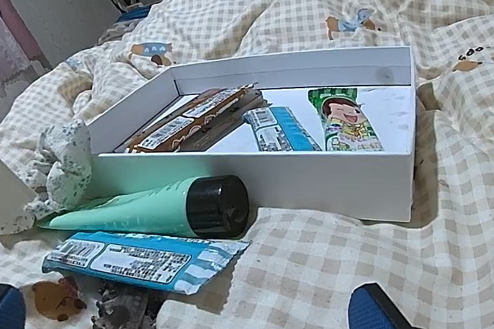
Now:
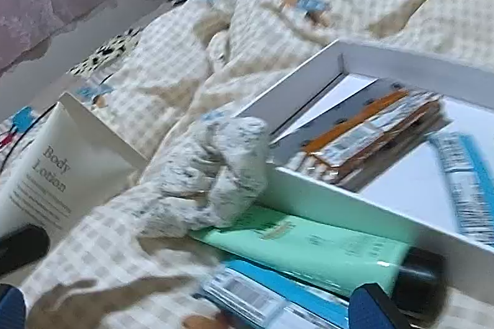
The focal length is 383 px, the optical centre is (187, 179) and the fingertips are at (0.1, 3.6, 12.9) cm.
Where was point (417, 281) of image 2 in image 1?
[207, 197]
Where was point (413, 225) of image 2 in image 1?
[208, 160]
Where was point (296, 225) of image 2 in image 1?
[121, 198]
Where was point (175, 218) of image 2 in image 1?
[22, 209]
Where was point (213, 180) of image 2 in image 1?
[48, 174]
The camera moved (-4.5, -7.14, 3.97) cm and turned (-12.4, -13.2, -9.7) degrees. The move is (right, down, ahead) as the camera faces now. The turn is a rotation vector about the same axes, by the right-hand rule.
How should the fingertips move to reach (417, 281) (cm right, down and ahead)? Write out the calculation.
Same point in image 1: (207, 197)
Lens distortion: too large to triangulate
Estimated depth: about 14.0 cm
Right of the camera: about 10.0 cm
Down from the camera: about 4.4 cm
Offset = (right, down, depth) - fingertips = (10.0, 4.4, 14.0) - (0.1, 3.6, 12.9) = (9.9, 0.8, 1.1) cm
Would the fingertips close on that exact spot? no
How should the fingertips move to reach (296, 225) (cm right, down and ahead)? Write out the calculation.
Same point in image 1: (121, 198)
Lens distortion: small
With the camera's turn undone = (121, 198) rotated by (12.4, 13.2, 9.7) degrees = (214, 111)
Disparity in y = 111 - 225 = -114 px
Pixels from centre = 111 - 179 = -68 px
Depth = (focal length * move down - pixels from centre * move ahead) / disparity = (383 * (-7.14) - (-68) * 3.97) / (-114) = (-2734.62 - (-269.96)) / (-114) = -2464.66 / (-114) = 21.6 cm
Right of the camera: about 6.3 cm
Down from the camera: about 2.6 cm
Offset = (right, down, depth) - fingertips = (6.3, 2.6, 21.6) - (0.1, 3.6, 12.9) = (6.2, -1.0, 8.7) cm
Would the fingertips close on that exact spot? no
